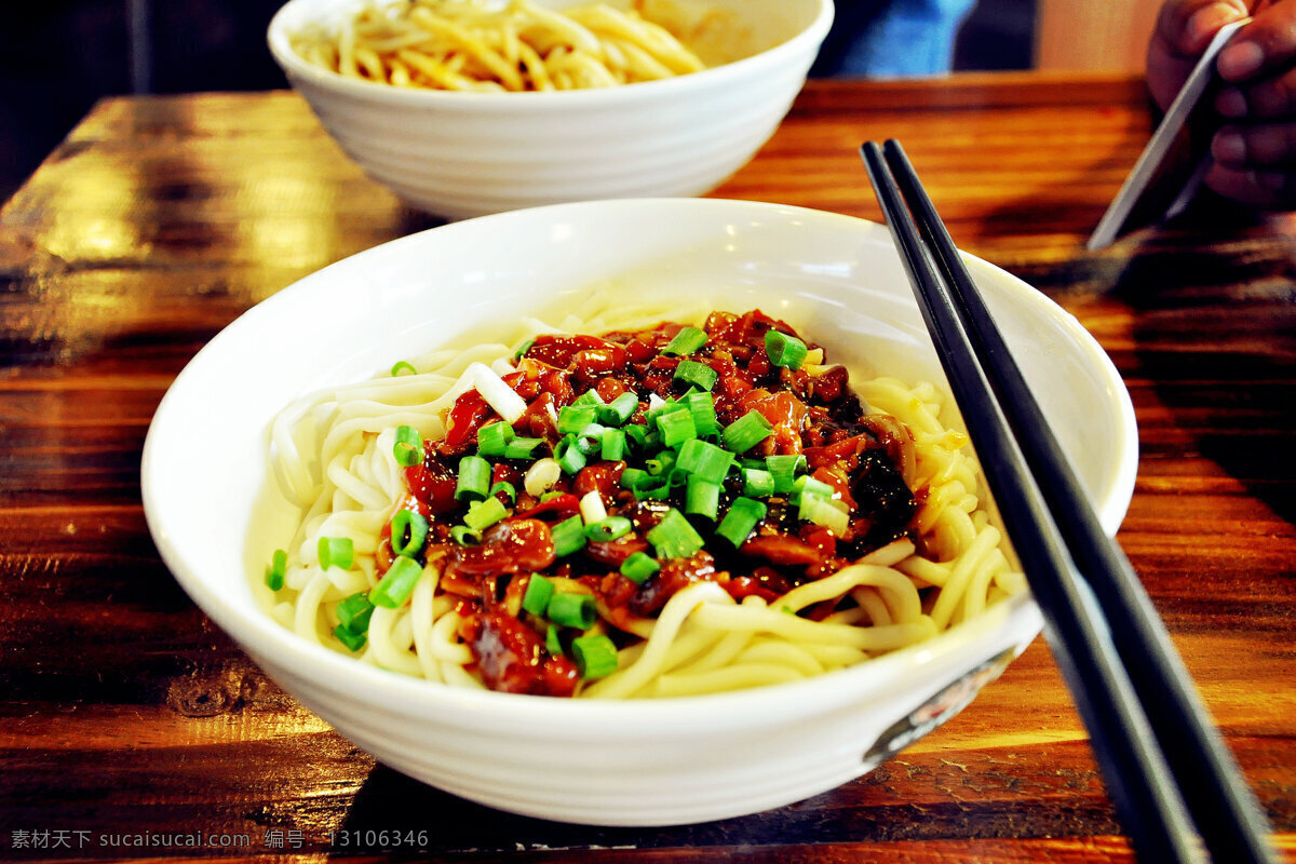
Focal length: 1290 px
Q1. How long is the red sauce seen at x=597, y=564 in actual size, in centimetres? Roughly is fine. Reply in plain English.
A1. At its longest, the red sauce seen at x=597, y=564 measures roughly 13 cm.

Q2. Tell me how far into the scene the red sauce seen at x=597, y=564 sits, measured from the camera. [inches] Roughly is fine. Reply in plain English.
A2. The estimated depth of the red sauce seen at x=597, y=564 from the camera is 11 in.

